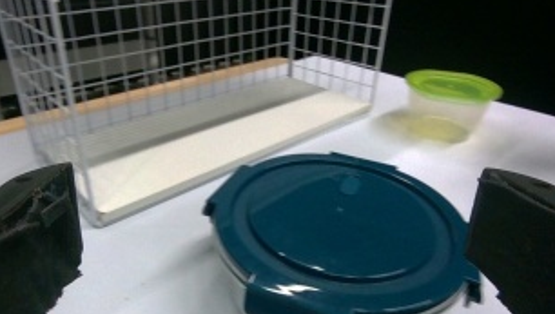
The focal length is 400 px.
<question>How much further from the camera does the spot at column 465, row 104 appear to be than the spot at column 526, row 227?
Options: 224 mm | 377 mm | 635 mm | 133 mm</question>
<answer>377 mm</answer>
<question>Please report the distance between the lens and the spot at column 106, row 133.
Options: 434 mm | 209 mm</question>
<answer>434 mm</answer>
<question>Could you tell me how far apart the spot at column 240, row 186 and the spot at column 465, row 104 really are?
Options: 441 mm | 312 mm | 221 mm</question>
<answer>312 mm</answer>
